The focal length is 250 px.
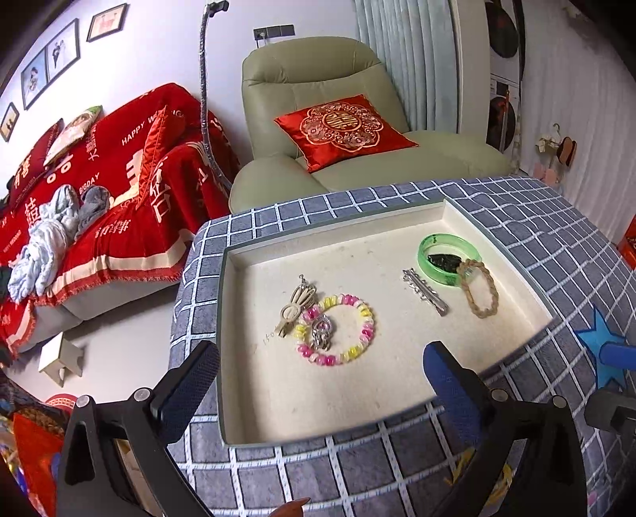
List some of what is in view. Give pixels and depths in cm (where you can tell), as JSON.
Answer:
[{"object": "red cushion", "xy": [342, 127], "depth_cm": 76.4}, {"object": "cream-lined tray", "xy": [278, 410], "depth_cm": 16.5}, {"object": "red-covered sofa", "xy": [123, 164], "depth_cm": 90.8}, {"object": "silver clip", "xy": [425, 292], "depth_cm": 21.4}, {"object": "green bangle", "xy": [447, 254]}, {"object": "gold hair clip", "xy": [296, 308], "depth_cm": 22.0}]

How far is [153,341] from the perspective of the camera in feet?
2.85

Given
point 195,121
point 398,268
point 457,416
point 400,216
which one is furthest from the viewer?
point 195,121

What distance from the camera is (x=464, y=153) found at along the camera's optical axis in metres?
0.69

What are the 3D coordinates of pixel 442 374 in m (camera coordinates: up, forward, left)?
(-0.042, 0.085, -0.049)

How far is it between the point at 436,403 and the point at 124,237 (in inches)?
38.47

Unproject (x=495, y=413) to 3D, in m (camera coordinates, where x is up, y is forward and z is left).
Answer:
(-0.045, 0.054, -0.056)

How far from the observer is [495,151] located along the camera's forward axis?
678mm

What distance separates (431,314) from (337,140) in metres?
0.72

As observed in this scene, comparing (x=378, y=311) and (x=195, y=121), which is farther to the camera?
(x=195, y=121)

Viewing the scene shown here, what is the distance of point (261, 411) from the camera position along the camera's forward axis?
16.5 cm

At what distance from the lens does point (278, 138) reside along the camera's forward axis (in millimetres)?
918

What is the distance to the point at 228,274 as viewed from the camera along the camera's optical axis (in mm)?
254

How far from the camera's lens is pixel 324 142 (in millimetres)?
747

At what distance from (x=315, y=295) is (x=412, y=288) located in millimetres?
96

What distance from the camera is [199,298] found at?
0.833 ft

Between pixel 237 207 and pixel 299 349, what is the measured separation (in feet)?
1.52

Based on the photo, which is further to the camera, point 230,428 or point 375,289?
point 375,289
